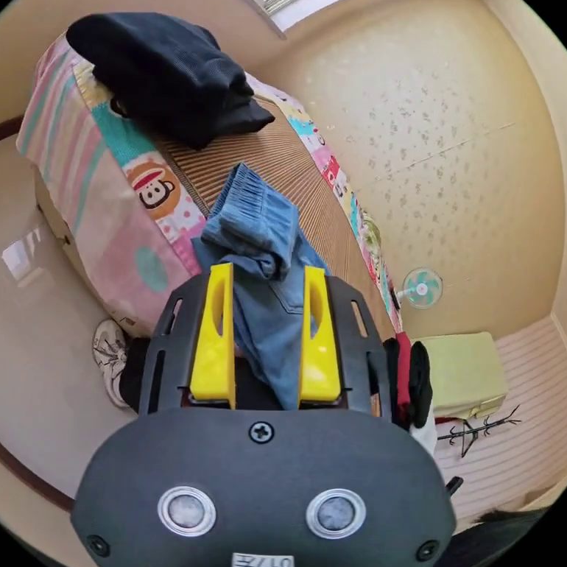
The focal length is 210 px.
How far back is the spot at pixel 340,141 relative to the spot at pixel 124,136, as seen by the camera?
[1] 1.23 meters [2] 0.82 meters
[1]
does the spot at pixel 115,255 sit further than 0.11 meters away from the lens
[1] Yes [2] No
[1]
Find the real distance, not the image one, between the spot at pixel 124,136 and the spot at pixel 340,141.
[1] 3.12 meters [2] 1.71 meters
[2]
